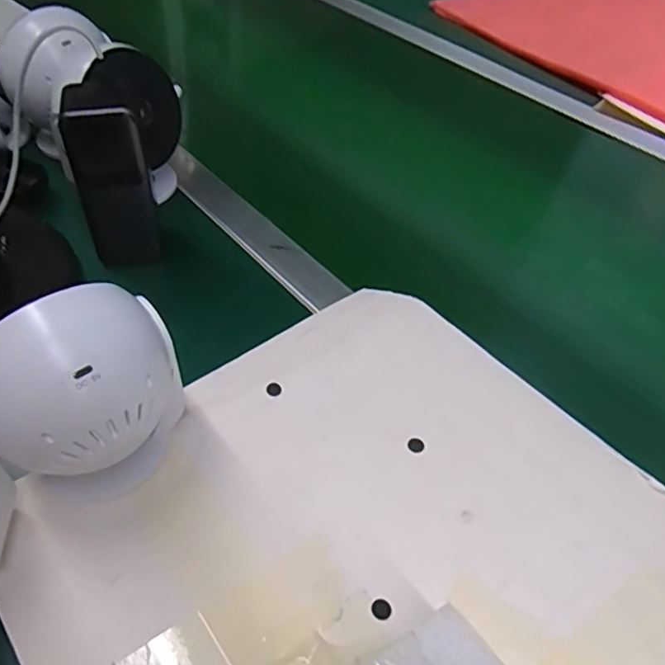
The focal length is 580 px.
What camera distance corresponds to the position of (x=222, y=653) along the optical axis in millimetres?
276

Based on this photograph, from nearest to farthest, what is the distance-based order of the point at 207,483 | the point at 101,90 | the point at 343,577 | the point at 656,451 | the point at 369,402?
the point at 343,577
the point at 207,483
the point at 369,402
the point at 101,90
the point at 656,451

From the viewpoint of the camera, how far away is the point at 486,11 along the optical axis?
3.073 ft

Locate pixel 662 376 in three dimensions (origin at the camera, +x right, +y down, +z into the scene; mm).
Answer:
(696, 100, 1302)

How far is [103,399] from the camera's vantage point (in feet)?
0.88

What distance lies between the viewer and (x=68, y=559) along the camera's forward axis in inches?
11.96

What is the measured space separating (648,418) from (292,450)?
121.0cm

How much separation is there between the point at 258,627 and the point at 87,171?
0.33 m

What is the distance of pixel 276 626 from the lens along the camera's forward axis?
11.31 inches

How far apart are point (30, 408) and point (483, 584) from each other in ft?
0.83

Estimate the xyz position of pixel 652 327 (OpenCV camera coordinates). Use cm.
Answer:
(65.6, -0.6, 127.2)

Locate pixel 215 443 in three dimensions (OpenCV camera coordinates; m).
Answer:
(-0.076, 0.072, 0.363)

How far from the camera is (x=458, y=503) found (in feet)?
1.14

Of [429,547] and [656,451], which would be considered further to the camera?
[656,451]

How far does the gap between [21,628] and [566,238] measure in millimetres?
1236

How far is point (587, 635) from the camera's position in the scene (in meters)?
0.30

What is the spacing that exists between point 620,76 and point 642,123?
18.1 centimetres

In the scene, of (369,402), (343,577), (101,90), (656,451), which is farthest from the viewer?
(656,451)

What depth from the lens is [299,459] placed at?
364 mm

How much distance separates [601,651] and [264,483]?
0.20m

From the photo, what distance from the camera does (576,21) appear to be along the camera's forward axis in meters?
0.95

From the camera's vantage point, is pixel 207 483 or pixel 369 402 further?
pixel 369 402

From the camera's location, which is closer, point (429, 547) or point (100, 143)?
point (429, 547)
